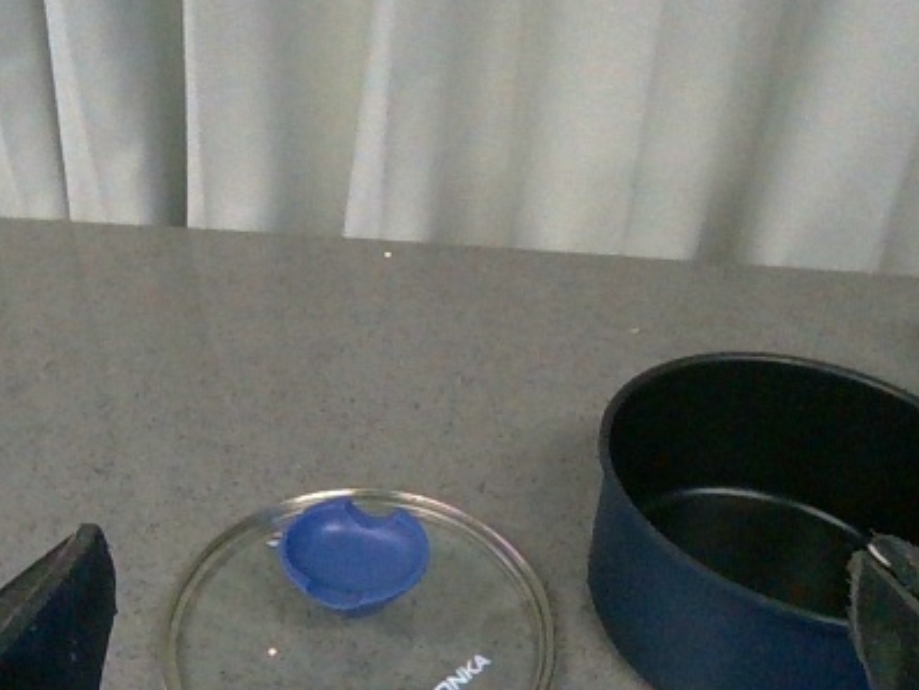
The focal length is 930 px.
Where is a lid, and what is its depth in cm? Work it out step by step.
Position in the image: (362, 679)
Edge pixels: (165, 647), (552, 647)
Size in pixels = 552 - 165 = 387 px
Actual size ~ 16.5 cm
Depth = focal length * actual size / size in pixels = 930 * 16.5 / 387 = 39.7 cm
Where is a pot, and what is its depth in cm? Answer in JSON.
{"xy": [753, 466], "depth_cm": 47.2}
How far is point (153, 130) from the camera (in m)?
0.72
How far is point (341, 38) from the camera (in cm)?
67.7
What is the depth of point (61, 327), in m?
0.63
